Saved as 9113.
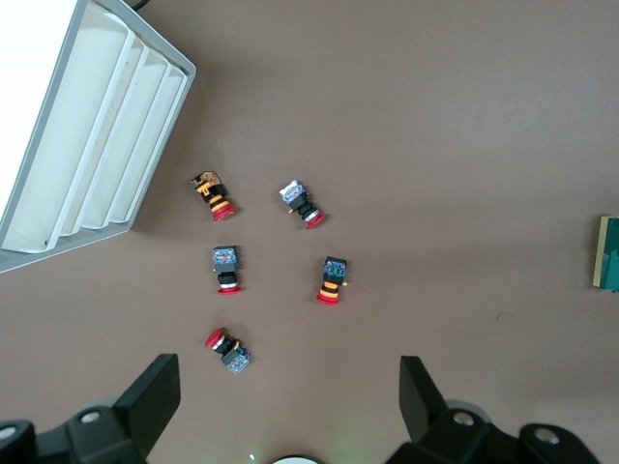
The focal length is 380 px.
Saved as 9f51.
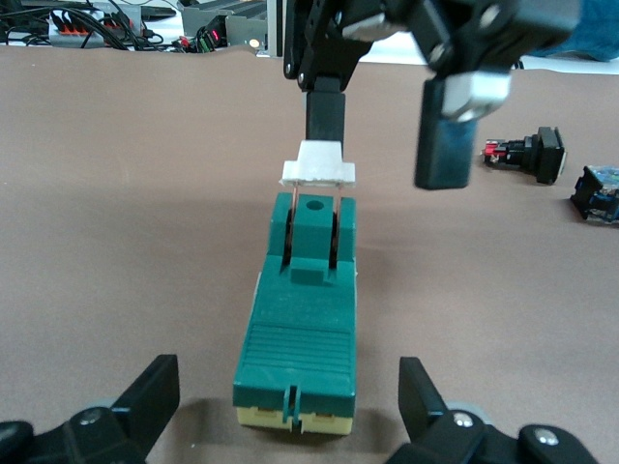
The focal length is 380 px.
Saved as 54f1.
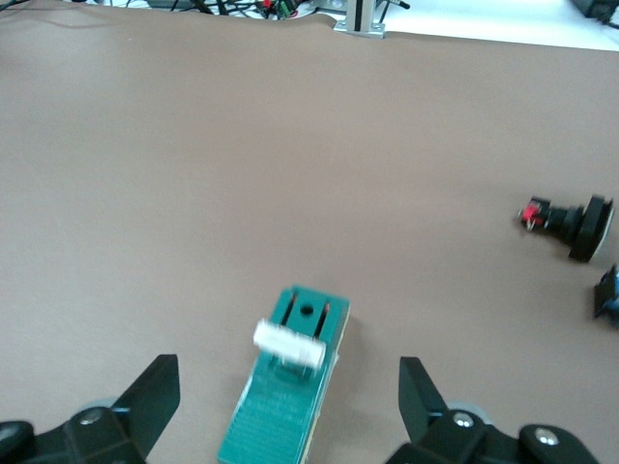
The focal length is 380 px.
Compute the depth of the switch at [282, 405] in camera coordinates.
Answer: 21.2 centimetres
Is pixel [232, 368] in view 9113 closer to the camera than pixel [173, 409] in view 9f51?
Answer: No
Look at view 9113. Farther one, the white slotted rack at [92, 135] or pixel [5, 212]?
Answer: The white slotted rack at [92, 135]
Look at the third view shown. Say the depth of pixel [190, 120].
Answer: 44.9 centimetres
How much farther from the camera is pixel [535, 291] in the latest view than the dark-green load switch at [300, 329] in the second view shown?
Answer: 14.7 centimetres
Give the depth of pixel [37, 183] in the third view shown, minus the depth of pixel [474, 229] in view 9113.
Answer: -24.6 centimetres
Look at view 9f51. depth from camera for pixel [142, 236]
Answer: 23.7 centimetres
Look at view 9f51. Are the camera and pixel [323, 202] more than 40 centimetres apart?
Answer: No
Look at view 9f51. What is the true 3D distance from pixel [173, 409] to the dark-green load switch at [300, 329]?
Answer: 5.8 centimetres
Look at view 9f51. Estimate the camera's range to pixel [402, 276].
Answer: 21.7 centimetres
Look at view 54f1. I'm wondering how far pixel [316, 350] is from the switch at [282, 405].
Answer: 4.9 centimetres
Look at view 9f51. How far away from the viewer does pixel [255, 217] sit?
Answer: 25.9 centimetres
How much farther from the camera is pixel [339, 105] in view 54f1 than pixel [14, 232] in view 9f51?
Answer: 23.0 centimetres
